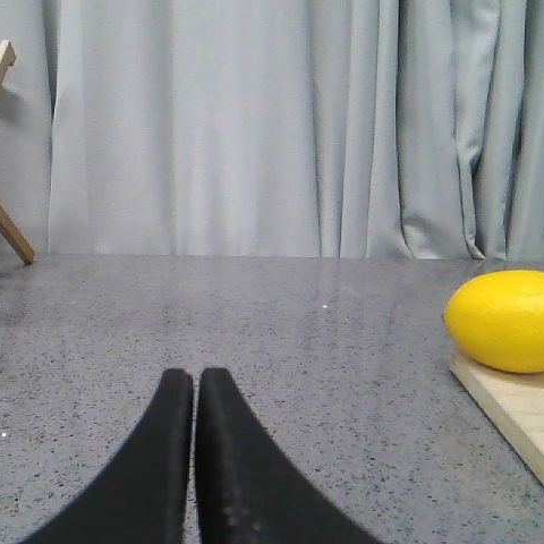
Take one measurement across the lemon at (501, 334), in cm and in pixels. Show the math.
Actual span ~ 6.4 cm
Edges: (501, 271), (501, 370)
Span in the image = 370 - 271 = 99 px
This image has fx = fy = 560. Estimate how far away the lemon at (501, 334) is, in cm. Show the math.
Distance = focal length * actual span / span in the image = 560 * 6.4 / 99 = 36.2 cm
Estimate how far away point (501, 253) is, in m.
0.732
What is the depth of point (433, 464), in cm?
30.7
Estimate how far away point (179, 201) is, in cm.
76.1
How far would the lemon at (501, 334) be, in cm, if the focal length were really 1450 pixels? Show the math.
Distance = focal length * actual span / span in the image = 1450 * 6.4 / 99 = 93.7 cm
